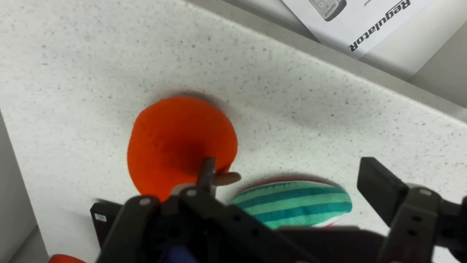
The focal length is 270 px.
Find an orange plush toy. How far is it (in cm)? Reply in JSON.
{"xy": [178, 143], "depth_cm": 17.6}
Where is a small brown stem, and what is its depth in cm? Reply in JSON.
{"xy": [229, 178], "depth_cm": 18.4}
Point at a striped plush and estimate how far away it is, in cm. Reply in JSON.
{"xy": [292, 203], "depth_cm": 22.7}
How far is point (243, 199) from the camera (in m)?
0.257
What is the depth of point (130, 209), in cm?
10.4
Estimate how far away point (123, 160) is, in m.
0.284
